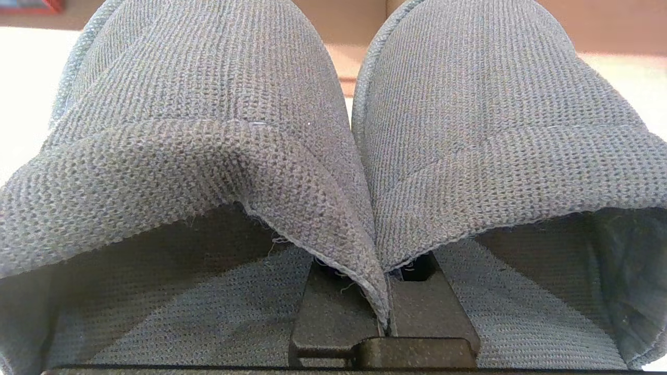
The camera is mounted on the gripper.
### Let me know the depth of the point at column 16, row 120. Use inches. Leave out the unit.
27.2

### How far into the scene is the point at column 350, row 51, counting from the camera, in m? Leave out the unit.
0.649

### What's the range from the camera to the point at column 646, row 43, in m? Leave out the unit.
0.754

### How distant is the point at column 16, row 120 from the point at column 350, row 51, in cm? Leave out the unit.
70.3

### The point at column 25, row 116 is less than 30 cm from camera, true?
nope

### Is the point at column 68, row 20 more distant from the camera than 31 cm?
yep

